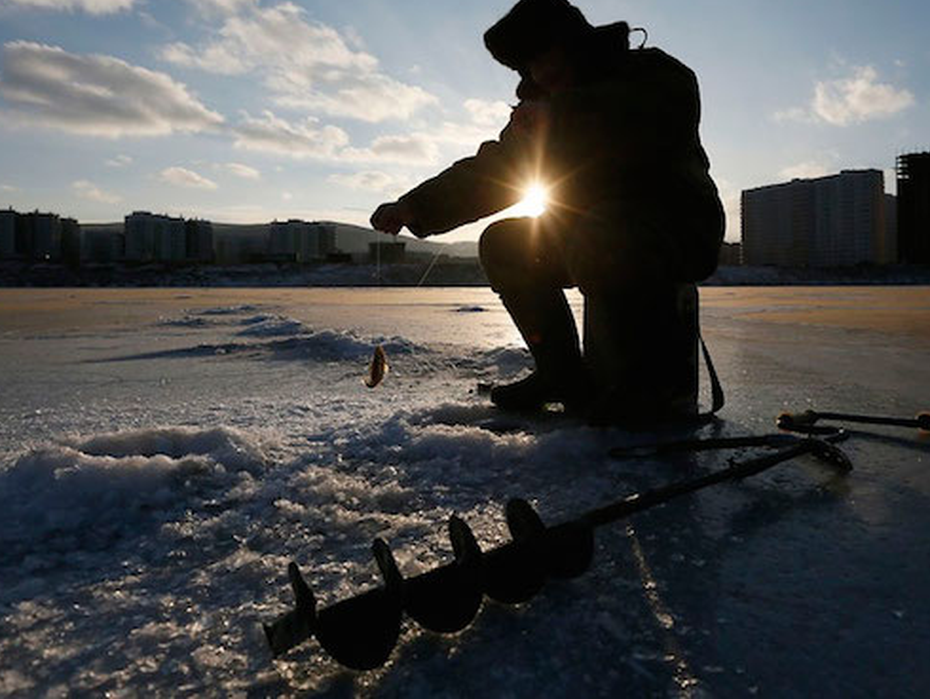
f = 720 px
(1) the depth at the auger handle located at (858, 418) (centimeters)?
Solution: 196.0 centimeters.
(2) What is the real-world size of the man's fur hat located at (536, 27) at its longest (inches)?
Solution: 10.1 inches.
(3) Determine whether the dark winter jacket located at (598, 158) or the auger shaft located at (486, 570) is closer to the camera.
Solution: The auger shaft.
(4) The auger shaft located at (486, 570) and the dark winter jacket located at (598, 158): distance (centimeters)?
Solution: 115.6 centimeters.
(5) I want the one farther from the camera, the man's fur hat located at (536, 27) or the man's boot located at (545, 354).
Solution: The man's boot.
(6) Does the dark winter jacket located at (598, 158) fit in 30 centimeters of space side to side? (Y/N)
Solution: N.
